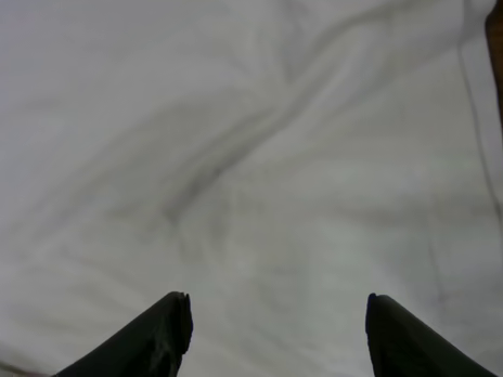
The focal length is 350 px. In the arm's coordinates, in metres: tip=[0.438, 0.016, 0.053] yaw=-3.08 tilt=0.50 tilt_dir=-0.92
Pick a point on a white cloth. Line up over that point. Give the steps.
White cloth: at (216, 150)
Spot straight below the gripper: (320, 257)
Gap right in the image ≈ -0.051 m
Gap up in the image ≈ 0.049 m
Image right, in the arm's axes = (cos(yaw), sin(yaw)) = (cos(-3.08), sin(-3.08)) = (-0.998, -0.062)
Image up, in the arm's axes = (-sin(yaw), cos(yaw)) = (0.062, -0.998)
Move = gap right * image right + gap up * image up = -0.051 * (-0.998, -0.062) + 0.049 * (0.062, -0.998) = (0.054, -0.046) m
Target = tip + move = (0.438, 0.016) + (0.054, -0.046) = (0.492, -0.030) m
Length of the move = sqrt(0.054^2 + (-0.046)^2) = 0.071 m
Lined up before moving (within 0.02 m)? 0.071 >= 0.02, so no
